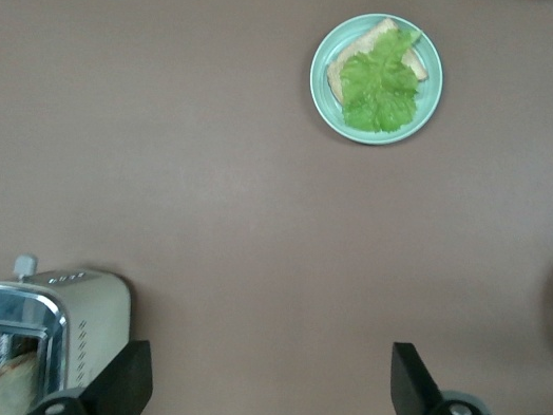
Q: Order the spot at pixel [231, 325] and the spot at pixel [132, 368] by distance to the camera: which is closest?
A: The spot at pixel [132, 368]
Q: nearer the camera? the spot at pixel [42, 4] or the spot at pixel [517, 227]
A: The spot at pixel [517, 227]
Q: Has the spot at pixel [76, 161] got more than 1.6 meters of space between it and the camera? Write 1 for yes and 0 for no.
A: 0
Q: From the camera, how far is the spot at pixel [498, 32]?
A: 0.624 meters
